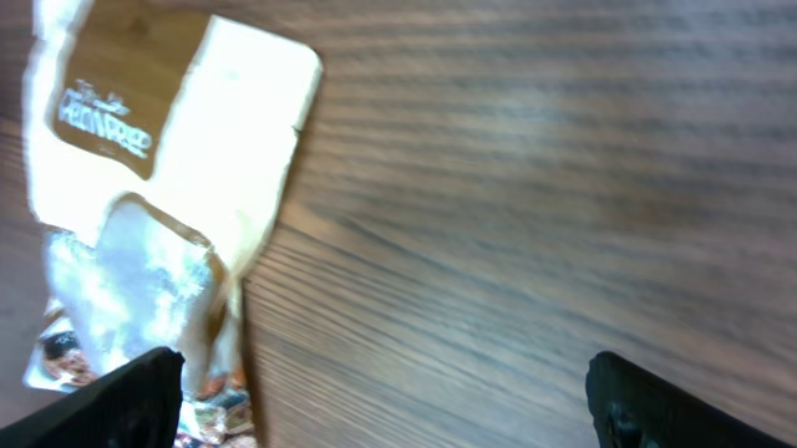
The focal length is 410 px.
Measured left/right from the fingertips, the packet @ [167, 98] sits 8.3cm left.
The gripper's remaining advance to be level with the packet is 7.8cm.
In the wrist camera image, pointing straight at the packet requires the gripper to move up.
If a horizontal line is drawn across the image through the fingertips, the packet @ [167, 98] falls above it.
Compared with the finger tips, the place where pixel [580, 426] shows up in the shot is lower.
